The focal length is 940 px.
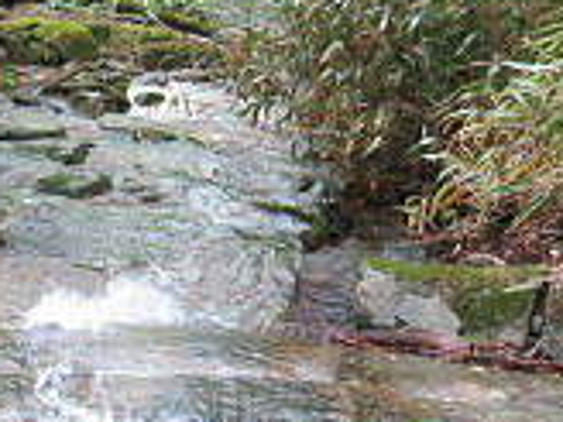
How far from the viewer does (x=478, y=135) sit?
19.3ft

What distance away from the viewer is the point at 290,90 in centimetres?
867

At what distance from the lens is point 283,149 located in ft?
31.8

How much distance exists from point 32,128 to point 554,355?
21.3 ft

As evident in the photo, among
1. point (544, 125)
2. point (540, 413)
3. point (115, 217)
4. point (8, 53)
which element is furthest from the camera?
point (8, 53)

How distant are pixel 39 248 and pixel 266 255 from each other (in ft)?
5.26

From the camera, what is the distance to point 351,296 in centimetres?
576

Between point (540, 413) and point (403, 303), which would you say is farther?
point (403, 303)

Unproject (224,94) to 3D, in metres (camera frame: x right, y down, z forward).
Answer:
(-0.84, -1.57, 12.80)

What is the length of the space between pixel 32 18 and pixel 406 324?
10.5 metres

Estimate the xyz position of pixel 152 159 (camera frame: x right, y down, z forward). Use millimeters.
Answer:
(-1262, -492, 8904)

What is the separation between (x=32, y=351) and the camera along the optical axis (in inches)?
182

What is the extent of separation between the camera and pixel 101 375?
4.35m

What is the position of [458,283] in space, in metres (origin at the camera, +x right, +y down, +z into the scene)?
(0.90, 0.40, 5.38)

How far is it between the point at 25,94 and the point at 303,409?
8.74 meters

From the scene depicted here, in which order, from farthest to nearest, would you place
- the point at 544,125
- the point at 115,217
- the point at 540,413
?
1. the point at 115,217
2. the point at 544,125
3. the point at 540,413

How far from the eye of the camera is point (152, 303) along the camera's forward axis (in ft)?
19.2

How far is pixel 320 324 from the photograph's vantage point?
5.69m

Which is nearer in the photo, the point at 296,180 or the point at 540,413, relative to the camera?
the point at 540,413

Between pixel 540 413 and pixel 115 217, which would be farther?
pixel 115 217

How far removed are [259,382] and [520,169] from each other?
5.40ft

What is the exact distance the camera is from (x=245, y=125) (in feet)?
36.0

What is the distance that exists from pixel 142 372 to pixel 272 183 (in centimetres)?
412
